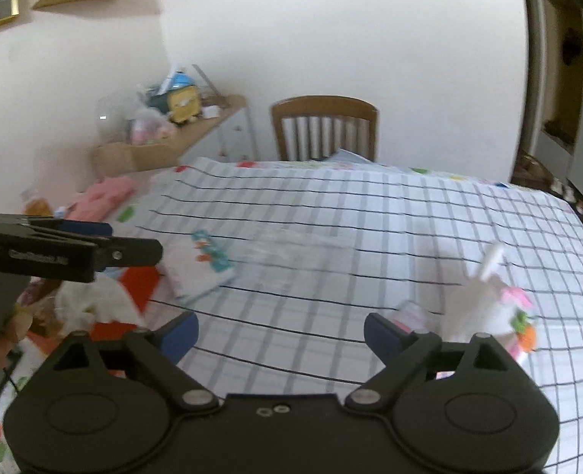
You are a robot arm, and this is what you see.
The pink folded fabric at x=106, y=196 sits 59.1 centimeters from the camera.
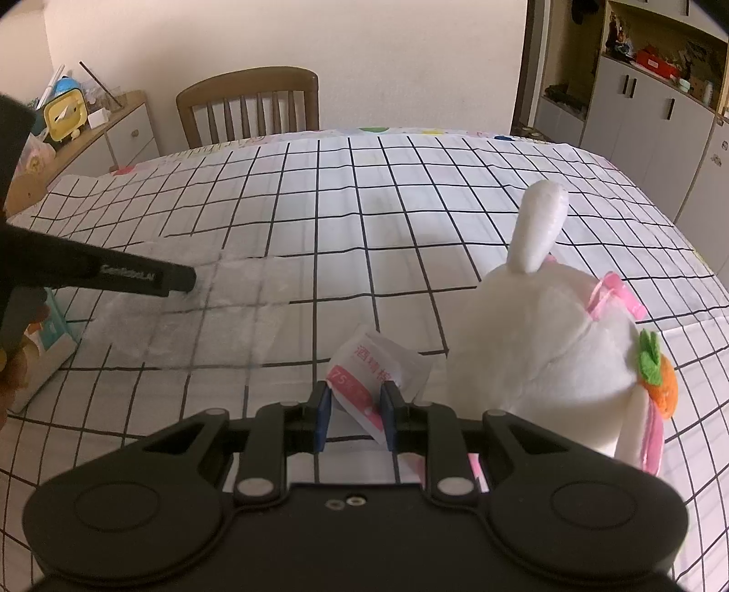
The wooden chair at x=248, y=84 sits 76.9 centimeters from the camera.
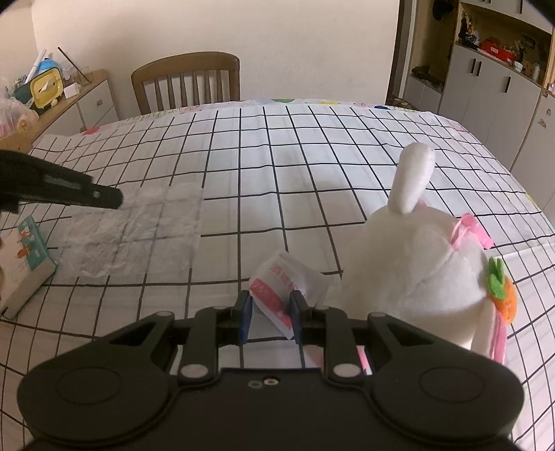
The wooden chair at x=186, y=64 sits 76.2 centimeters from the camera.
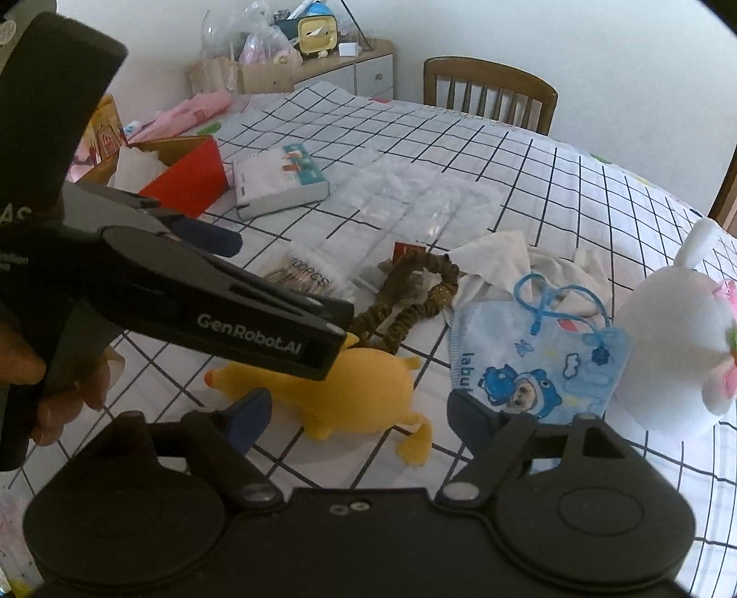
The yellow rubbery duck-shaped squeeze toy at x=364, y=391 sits 14.7 centimeters from the camera.
